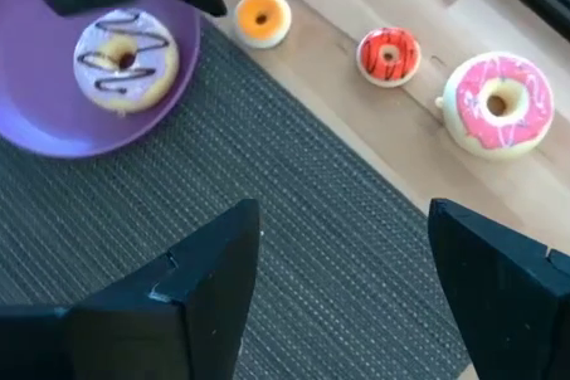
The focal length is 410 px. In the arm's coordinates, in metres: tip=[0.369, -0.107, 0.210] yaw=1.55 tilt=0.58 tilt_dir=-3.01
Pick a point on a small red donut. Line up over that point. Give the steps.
Small red donut: at (389, 55)
Where the gripper would land: (355, 235)
Gap right in the image ~ 0.031 m
Gap up in the image ~ 0.146 m
Image right, in the arm's axes = (cos(yaw), sin(yaw)) = (cos(1.55), sin(1.55)) = (0.021, 1.000)
Image up, in the arm's axes = (-sin(yaw), cos(yaw)) = (-1.000, 0.021)
Move = gap right * image right + gap up * image up = 0.031 * (0.021, 1.000) + 0.146 * (-1.000, 0.021) = (-0.145, 0.034) m
Goal = tip + move = (0.369, -0.107) + (-0.145, 0.034) = (0.224, -0.073) m
Distance to move = sqrt((-0.145)**2 + 0.034**2) = 0.149 m
Lined up before the move (within 0.02 m)? 0.149 >= 0.02, so no
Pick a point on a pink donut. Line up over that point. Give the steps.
Pink donut: at (496, 103)
Where the gripper would land: (355, 235)
Gap right in the image ~ 0.113 m
Gap up in the image ~ 0.102 m
Image right, in the arm's axes = (cos(yaw), sin(yaw)) = (cos(1.55), sin(1.55)) = (0.021, 1.000)
Image up, in the arm's axes = (-sin(yaw), cos(yaw)) = (-1.000, 0.021)
Move = gap right * image right + gap up * image up = 0.113 * (0.021, 1.000) + 0.102 * (-1.000, 0.021) = (-0.100, 0.115) m
Goal = tip + move = (0.369, -0.107) + (-0.100, 0.115) = (0.269, 0.008) m
Distance to move = sqrt((-0.100)**2 + 0.115**2) = 0.152 m
Lined up before the move (within 0.02 m)? 0.152 >= 0.02, so no
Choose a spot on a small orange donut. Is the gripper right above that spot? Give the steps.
Small orange donut: at (262, 19)
Where the gripper would land: (355, 235)
Gap right in the image ~ -0.075 m
Gap up in the image ~ 0.179 m
Image right, in the arm's axes = (cos(yaw), sin(yaw)) = (cos(1.55), sin(1.55)) = (0.021, 1.000)
Image up, in the arm's axes = (-sin(yaw), cos(yaw)) = (-1.000, 0.021)
Move = gap right * image right + gap up * image up = -0.075 * (0.021, 1.000) + 0.179 * (-1.000, 0.021) = (-0.181, -0.071) m
Goal = tip + move = (0.369, -0.107) + (-0.181, -0.071) = (0.188, -0.178) m
Distance to move = sqrt((-0.181)**2 + (-0.071)**2) = 0.194 m
Lined up (within 0.02 m)? 0.194 >= 0.02, so no
